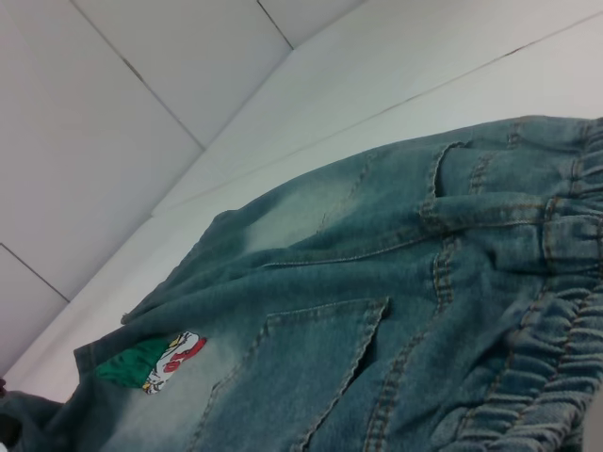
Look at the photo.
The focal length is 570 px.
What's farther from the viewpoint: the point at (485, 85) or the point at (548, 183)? The point at (485, 85) is farther.
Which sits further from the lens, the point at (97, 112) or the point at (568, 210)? The point at (97, 112) is more distant.
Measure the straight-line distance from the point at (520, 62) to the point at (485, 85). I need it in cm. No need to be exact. Roughly 3 cm.
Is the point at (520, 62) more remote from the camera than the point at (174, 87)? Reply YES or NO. NO
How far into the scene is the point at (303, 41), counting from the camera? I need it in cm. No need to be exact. About 131 cm from the camera.
